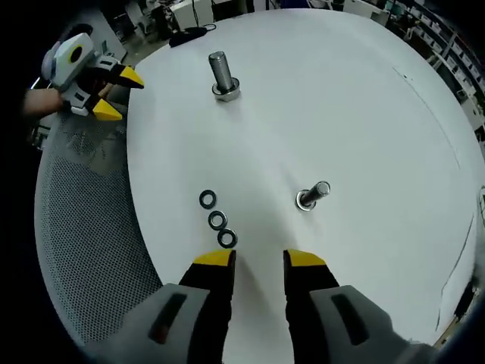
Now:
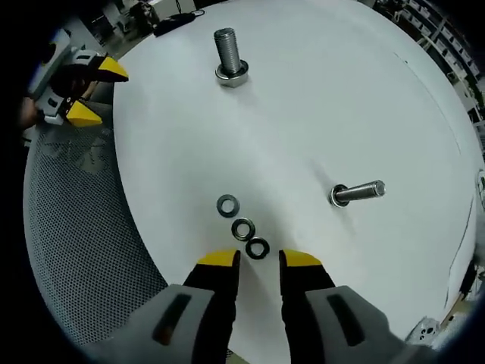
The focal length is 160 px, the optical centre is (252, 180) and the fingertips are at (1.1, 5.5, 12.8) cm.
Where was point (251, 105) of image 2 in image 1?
[240, 118]
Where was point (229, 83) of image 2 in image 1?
[223, 98]
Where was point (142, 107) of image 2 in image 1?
[153, 112]
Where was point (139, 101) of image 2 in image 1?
[151, 107]
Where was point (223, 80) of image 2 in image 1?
[218, 95]
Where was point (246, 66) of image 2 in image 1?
[237, 83]
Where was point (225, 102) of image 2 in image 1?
[219, 114]
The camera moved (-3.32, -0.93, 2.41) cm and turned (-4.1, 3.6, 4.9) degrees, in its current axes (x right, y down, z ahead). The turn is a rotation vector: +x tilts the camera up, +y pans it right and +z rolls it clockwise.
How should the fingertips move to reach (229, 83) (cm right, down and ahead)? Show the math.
Same point in image 1: (223, 98)
Lens distortion: noticeable, but triangulation still works here
Without the rotation = (223, 98) rotated by (4.1, -3.6, -4.9) degrees = (203, 85)
Disparity in x = 203 - 229 = -26 px
Pixels from centre = 203 - 252 = -49 px
Depth = (focal length · move right - pixels from centre · move ahead) / disparity = (160 · (-3.32) - (-49) · 2.41) / (-26) = (-531.2 - (-118.09)) / (-26) = -413.11 / (-26) = 15.9 cm
Right of the camera ≈ -2.7 cm
Down from the camera ≈ -11.2 cm
From the fingertips = (right, down, depth) - fingertips = (-2.7, -11.2, 15.9) - (1.1, 5.5, 12.8) = (-3.8, -16.7, 3.1) cm
Between the fingers? no
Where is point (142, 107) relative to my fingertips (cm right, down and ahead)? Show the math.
Same point in image 1: (153, 112)
Lens distortion: too large to triangulate
Depth by eye ≈ 17.0 cm
Right of the camera ≈ -15.8 cm
Down from the camera ≈ -10.4 cm
From the fingertips = (right, down, depth) - fingertips = (-15.8, -10.4, 17.0) - (1.1, 5.5, 12.8) = (-16.9, -15.9, 4.2) cm
Between the fingers? no
